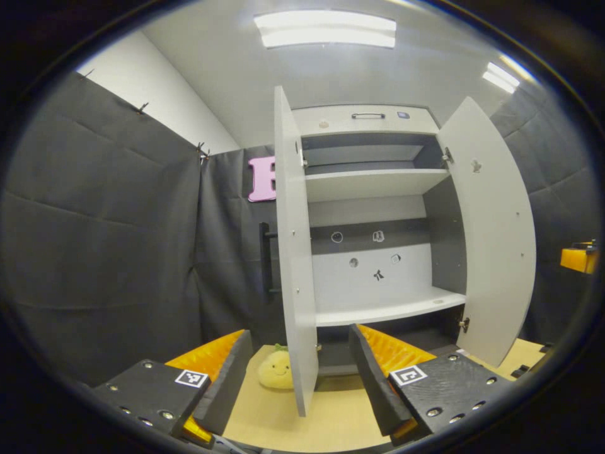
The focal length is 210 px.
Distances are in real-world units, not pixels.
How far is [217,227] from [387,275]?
545mm

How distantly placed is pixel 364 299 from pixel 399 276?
11.1 centimetres

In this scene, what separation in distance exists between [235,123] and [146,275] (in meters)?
1.483

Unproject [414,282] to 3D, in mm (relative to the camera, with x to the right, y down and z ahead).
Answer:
(293, 162, 447)

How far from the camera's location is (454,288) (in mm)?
329

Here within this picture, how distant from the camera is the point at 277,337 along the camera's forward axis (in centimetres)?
59.8

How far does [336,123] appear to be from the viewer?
349 mm

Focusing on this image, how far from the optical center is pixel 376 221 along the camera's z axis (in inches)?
19.00

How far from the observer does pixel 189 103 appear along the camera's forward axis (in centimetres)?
89.4

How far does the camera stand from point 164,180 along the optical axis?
520 mm

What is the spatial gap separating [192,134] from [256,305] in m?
1.083

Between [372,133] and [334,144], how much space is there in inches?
3.38

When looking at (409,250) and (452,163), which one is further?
(409,250)

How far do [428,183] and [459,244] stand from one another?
6.53 inches

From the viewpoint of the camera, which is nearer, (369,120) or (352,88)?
(369,120)

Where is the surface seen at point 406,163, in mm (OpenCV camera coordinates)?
(275, -191, 460)

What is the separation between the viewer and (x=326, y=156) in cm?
42.8

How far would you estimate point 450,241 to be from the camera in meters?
0.348

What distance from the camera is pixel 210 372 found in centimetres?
8.0

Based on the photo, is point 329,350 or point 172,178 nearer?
point 329,350

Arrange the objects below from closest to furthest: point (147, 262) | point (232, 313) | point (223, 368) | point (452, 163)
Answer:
point (223, 368)
point (452, 163)
point (147, 262)
point (232, 313)

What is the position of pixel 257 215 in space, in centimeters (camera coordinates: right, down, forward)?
(-14.6, -4.3, 63.9)

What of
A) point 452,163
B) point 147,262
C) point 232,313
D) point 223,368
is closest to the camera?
point 223,368
